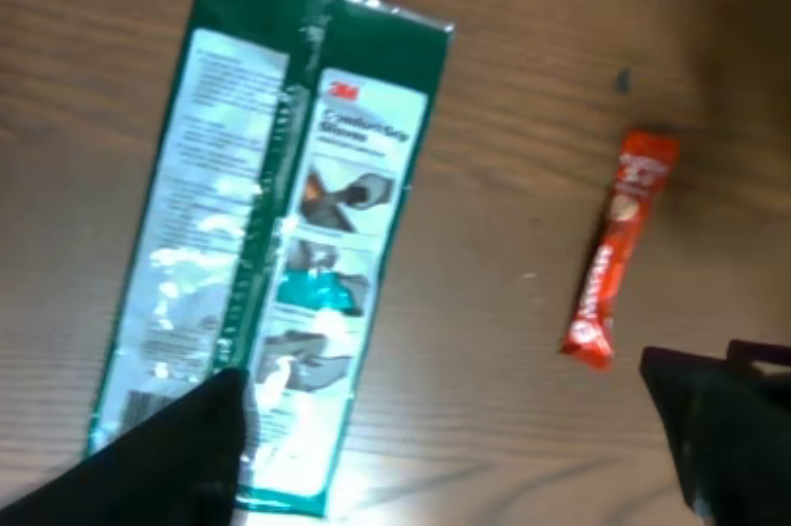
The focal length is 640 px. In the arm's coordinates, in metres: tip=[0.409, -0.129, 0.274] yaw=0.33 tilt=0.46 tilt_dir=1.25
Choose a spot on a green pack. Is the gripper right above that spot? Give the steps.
Green pack: at (312, 63)
Going straight down, the gripper lands at: (325, 196)
Gap right in the image ≈ -0.006 m
Gap up in the image ≈ 0.073 m
Image right, in the arm's axes = (cos(yaw), sin(yaw)) = (cos(0.33), sin(0.33)) = (0.946, 0.324)
Image up, in the arm's axes = (-sin(yaw), cos(yaw)) = (-0.324, 0.946)
Move = gap right × image right + gap up × image up = -0.006 × (0.946, 0.324) + 0.073 × (-0.324, 0.946) = (-0.029, 0.067) m
Goal = tip + move = (0.409, -0.129) + (-0.029, 0.067) = (0.380, -0.062) m
Distance to move = √((-0.029)² + 0.067²) = 0.073 m
Lined up (within 0.02 m)? 0.073 ≥ 0.02, so no
